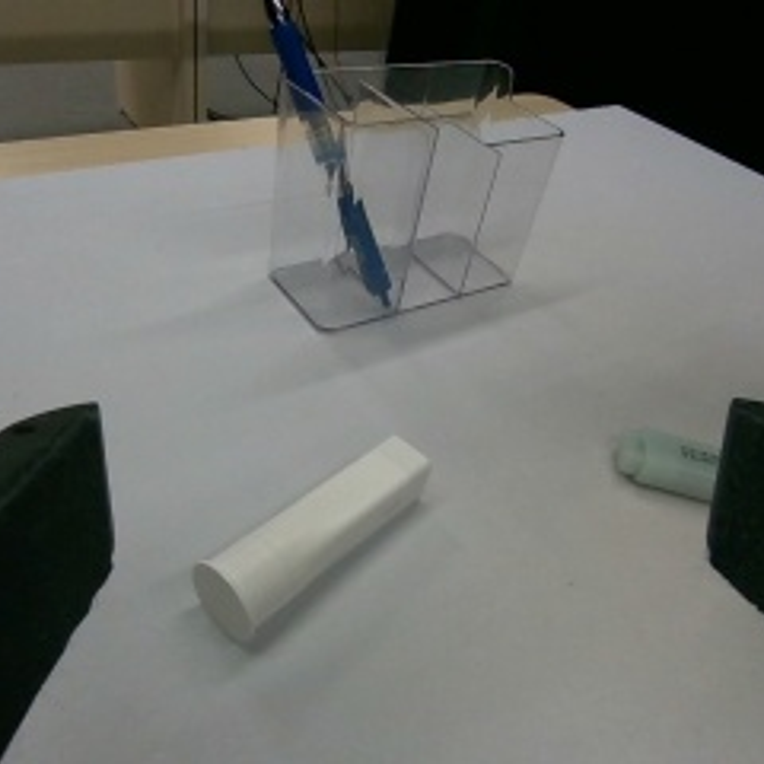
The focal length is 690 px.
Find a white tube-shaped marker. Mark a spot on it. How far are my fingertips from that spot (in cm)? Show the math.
Where the fingertips would meet: pixel (415, 428), depth ≈ 11.4 cm
White tube-shaped marker: pixel (259, 571), depth ≈ 20.1 cm
Forward = object depth - fingertip depth = 20.1 - 11.4 = 8.7 cm
Right of the fingertips ≈ -3.8 cm
Down from the fingertips ≈ 4.7 cm
Straight-line distance = sqrt(forward^2 + right^2 + down^2) = sqrt(8.7^2 + (-3.8)^2 + 4.7^2) = 10.6 cm
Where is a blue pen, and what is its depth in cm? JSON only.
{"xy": [288, 42], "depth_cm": 28.5}
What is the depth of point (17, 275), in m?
0.329
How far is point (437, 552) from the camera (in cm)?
24.3
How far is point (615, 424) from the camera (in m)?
0.309
